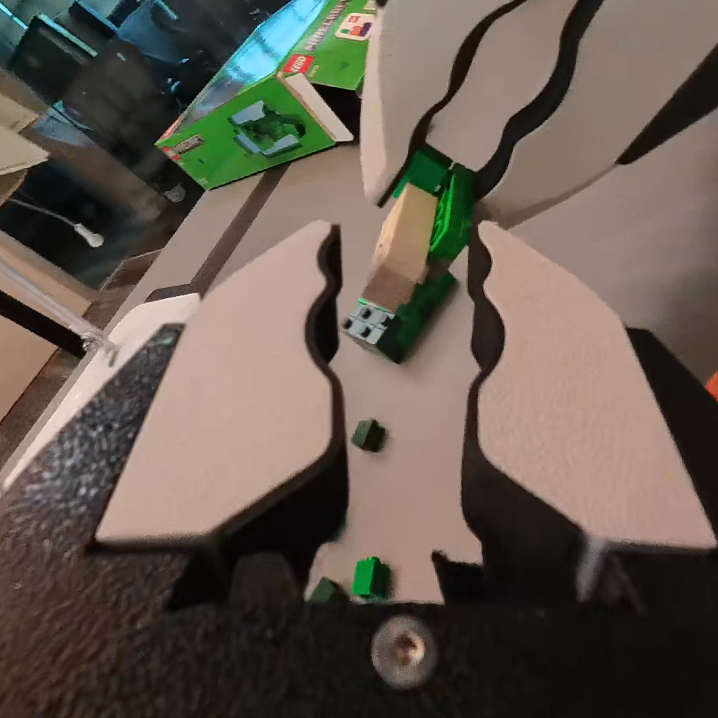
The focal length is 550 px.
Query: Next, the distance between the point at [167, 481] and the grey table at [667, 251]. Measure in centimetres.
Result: 17 cm
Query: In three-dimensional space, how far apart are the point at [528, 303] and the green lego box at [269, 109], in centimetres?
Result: 41 cm
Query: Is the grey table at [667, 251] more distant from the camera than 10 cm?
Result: yes
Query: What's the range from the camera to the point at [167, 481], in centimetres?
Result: 7 cm
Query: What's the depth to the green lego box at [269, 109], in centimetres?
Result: 44 cm
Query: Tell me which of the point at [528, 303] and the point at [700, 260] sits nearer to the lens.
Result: the point at [528, 303]
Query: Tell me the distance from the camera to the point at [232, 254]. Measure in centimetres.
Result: 46 cm
